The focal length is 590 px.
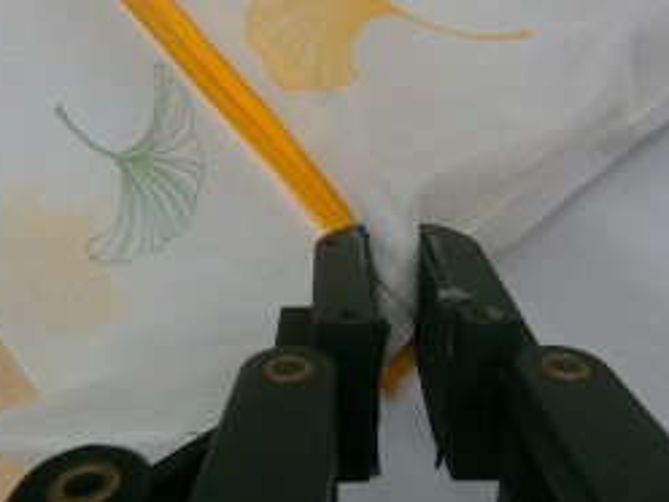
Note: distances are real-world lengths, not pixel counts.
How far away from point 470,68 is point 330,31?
0.041m

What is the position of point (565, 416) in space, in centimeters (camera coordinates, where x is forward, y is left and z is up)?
(6.0, -2.4, -1.7)

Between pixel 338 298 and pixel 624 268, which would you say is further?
pixel 624 268

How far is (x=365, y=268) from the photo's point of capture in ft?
0.294

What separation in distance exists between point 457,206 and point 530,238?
0.037m

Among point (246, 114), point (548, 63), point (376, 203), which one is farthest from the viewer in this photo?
point (246, 114)

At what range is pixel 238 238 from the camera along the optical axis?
0.527 ft

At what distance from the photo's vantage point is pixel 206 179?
0.550 ft

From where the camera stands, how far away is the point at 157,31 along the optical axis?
180 mm

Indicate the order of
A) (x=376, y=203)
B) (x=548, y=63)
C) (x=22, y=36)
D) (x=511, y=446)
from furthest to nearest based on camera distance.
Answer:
1. (x=22, y=36)
2. (x=548, y=63)
3. (x=376, y=203)
4. (x=511, y=446)

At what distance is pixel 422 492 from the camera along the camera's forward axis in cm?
14.6

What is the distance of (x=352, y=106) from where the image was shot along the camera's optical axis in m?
0.142

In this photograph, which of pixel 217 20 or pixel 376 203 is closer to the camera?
pixel 376 203

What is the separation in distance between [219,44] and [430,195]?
0.089 metres

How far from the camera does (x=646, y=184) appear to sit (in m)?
0.142

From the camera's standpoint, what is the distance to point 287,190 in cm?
15.5

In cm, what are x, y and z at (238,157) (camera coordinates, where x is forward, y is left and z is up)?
(16.5, 2.6, 2.6)

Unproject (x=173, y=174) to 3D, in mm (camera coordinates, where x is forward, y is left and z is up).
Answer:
(171, 46, 22)

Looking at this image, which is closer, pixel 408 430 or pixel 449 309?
pixel 449 309

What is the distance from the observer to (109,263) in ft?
0.561

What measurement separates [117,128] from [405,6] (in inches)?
3.65

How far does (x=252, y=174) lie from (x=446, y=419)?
10.3cm

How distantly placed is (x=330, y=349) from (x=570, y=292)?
0.295ft
